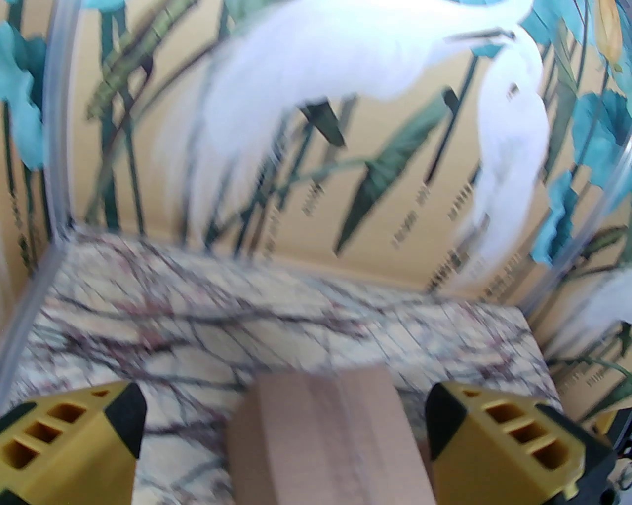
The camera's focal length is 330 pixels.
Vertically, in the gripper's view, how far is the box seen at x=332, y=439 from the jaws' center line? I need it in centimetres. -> 14.6 centimetres down
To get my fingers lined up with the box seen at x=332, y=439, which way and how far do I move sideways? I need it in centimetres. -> 4.2 centimetres to the right
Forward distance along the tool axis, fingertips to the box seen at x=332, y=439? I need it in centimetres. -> 6.0 centimetres
